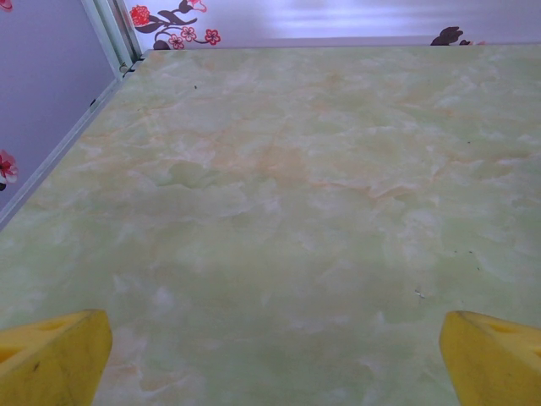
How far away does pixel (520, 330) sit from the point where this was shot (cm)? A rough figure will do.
8

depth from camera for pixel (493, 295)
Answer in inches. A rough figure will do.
7

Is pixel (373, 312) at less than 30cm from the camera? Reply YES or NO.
YES.

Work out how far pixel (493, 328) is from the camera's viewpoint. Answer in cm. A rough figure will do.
8

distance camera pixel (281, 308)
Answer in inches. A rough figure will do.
7

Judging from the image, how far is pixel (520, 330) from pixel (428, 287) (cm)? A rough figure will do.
10

